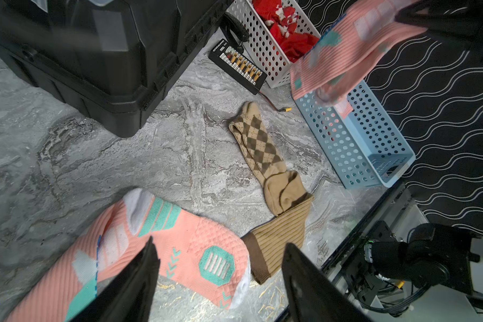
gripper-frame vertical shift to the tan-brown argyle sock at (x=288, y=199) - down: 0.149 metres
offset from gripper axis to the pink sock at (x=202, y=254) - left: 0.026 metres; down: 0.144 metres
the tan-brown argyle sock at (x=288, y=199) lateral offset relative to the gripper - right: 0.132 metres
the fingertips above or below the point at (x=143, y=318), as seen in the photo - above
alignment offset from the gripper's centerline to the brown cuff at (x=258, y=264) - right: 0.060 metres; down: 0.194 metres
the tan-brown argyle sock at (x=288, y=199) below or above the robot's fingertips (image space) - above
